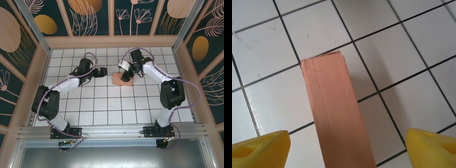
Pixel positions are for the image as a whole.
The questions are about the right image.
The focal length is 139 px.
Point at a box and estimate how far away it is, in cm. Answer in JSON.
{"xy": [332, 112], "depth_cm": 12.2}
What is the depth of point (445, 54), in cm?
24.9
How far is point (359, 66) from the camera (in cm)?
23.9
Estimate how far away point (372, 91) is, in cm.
23.1
